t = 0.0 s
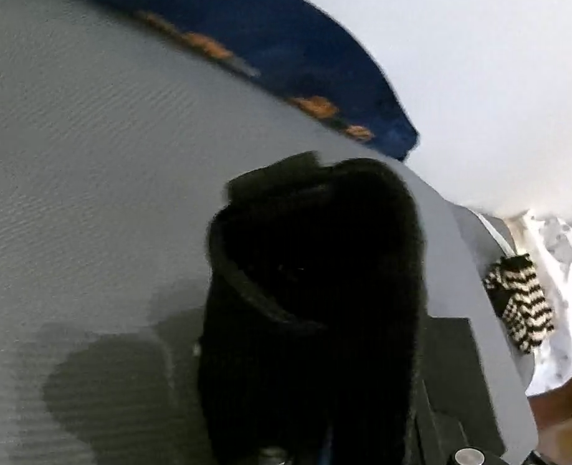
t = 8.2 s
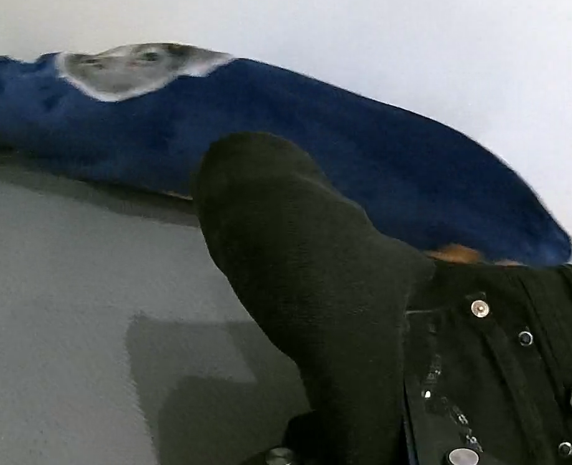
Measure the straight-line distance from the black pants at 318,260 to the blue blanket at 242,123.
Around 18.2 centimeters
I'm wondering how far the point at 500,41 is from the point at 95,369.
Around 44.9 centimeters
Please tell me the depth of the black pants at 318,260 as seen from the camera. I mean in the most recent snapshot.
Around 10.6 centimeters
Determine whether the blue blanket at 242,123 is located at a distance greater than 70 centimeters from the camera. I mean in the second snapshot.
No
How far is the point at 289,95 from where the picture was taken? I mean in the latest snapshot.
Around 27.5 centimeters
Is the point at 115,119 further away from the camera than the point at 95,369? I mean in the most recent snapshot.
Yes
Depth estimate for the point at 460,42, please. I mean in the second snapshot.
Around 32.7 centimeters
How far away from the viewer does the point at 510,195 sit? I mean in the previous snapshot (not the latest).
Around 102.1 centimeters
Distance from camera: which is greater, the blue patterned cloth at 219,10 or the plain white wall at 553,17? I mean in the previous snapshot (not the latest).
The plain white wall
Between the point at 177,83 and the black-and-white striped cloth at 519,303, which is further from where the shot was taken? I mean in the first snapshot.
The black-and-white striped cloth at 519,303
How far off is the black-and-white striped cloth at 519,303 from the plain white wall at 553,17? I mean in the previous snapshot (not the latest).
Around 72.2 centimeters
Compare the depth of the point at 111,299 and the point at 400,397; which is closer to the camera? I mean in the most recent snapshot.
The point at 400,397
